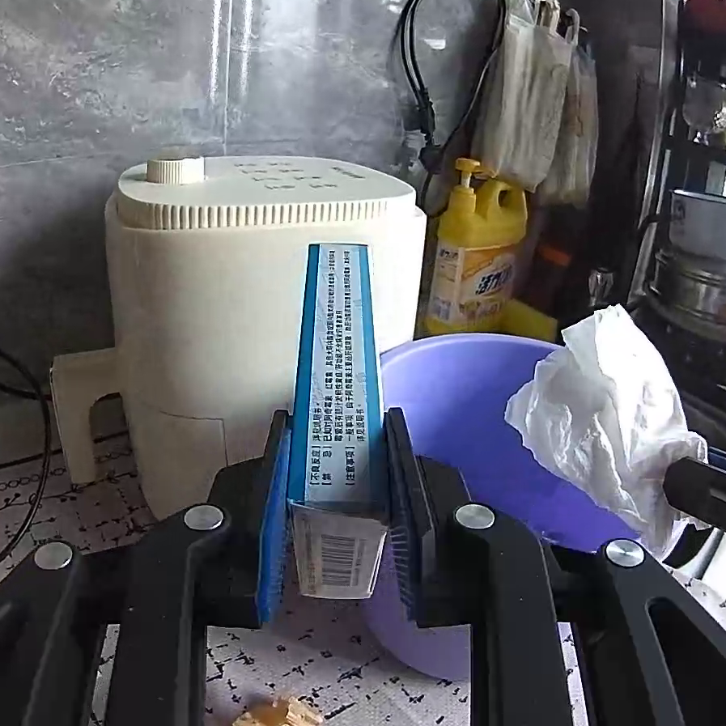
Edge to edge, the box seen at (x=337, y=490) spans 21 mm.
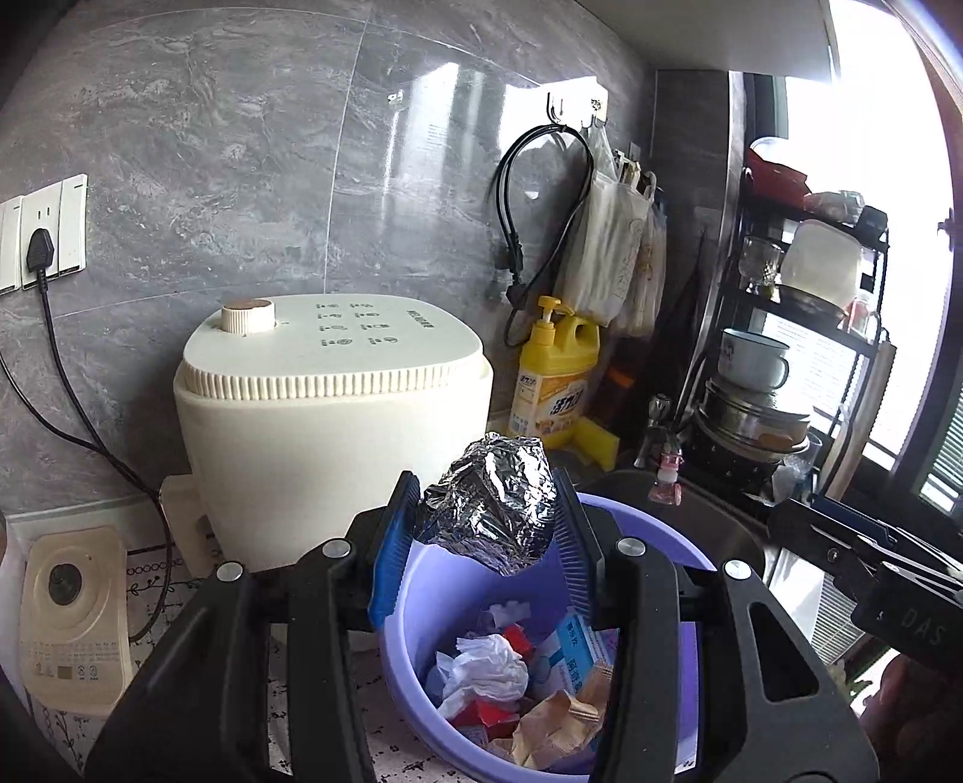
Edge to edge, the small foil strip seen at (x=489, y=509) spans 34 mm.
